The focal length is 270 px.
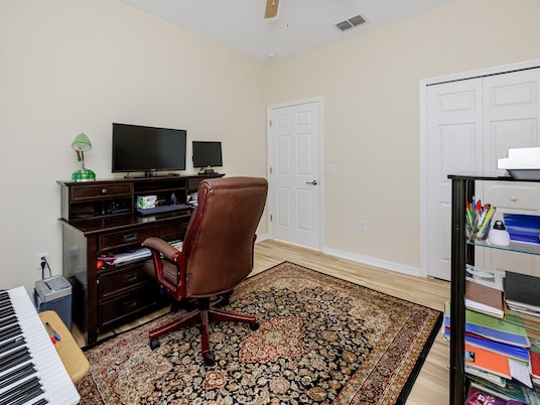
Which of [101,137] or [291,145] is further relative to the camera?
[291,145]

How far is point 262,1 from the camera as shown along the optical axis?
2590 mm

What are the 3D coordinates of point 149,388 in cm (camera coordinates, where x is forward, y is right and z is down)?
(147, -66, 102)

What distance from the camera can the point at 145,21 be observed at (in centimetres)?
274

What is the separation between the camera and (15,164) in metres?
2.03

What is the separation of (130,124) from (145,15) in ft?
3.86

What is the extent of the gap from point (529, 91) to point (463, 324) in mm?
2372

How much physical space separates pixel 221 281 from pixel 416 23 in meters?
3.26

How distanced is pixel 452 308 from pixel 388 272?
1950 mm

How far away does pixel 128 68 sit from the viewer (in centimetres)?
263

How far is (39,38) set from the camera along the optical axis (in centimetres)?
210

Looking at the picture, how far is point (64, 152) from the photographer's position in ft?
7.42

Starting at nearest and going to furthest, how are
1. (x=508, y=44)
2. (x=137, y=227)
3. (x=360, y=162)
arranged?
(x=137, y=227)
(x=508, y=44)
(x=360, y=162)

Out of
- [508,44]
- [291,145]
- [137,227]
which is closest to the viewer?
[137,227]

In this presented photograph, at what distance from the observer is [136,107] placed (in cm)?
272

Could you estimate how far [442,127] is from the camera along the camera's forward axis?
2.82 meters

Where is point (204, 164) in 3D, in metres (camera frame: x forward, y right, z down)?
(3.33, -0.83, -0.47)

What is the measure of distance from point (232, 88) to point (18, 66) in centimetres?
232

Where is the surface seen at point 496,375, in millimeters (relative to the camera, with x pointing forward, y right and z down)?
(1211, 981, 750)

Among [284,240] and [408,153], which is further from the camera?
[284,240]

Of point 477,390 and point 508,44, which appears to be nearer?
point 477,390

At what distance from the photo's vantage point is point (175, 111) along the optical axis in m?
3.10

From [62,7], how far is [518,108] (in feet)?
13.3
